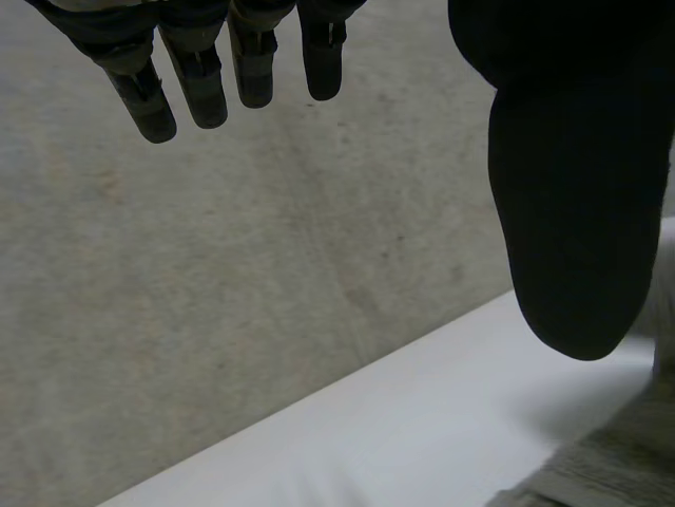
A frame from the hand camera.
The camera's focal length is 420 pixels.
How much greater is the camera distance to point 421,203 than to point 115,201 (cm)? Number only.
13
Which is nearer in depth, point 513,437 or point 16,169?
point 513,437
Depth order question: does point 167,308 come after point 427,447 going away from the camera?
Yep.
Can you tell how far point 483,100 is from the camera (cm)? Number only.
76
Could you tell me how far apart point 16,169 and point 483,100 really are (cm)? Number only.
75
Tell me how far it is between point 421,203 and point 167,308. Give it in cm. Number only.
44
